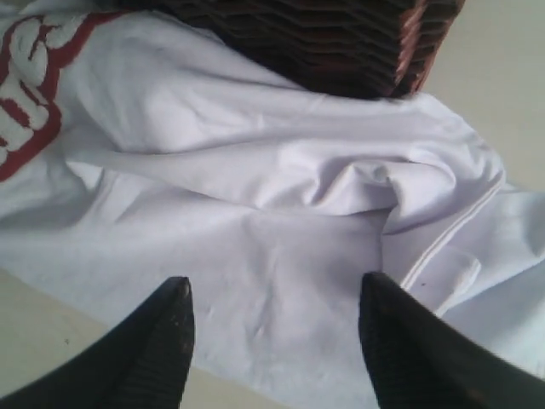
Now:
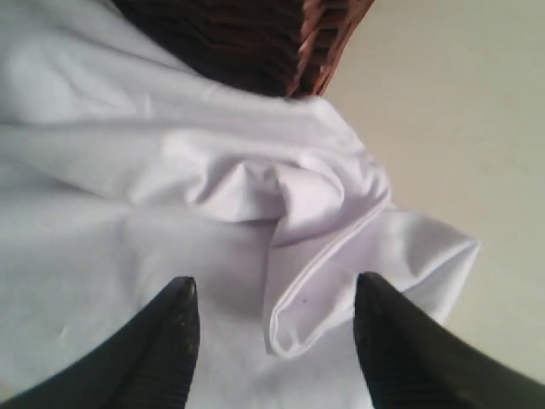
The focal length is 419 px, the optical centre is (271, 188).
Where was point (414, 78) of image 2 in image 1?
[524, 52]
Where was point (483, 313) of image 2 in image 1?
out of view
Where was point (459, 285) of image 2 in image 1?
out of view
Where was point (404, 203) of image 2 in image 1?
[521, 183]
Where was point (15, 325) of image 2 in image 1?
hidden
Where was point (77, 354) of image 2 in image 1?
[224, 331]
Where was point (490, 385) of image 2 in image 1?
on the gripper
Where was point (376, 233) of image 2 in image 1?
[492, 215]
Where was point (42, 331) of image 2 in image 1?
hidden
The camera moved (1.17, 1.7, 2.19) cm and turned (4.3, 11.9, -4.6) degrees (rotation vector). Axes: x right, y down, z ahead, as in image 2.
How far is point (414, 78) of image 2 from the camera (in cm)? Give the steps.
Match in image 1: (524, 52)
Lens distortion: small
Corrected for the turn = (524, 52) rotated by (-4.3, -11.9, 4.6) degrees = (421, 112)
Parallax in y = 112 - 78 = 34 px
Pixels from centre = 112 - 188 = -76 px
Depth = (focal length * move down - pixels from centre * move ahead) / parallax = (419 * 1.7 - (-76) * 2.19) / 34 = (712.3 - (-166.44)) / 34 = 878.74 / 34 = 25.8 cm
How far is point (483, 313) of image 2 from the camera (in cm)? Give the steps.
Match in image 1: out of view, so can't triangulate
Depth by eye ≈ 23.2 cm
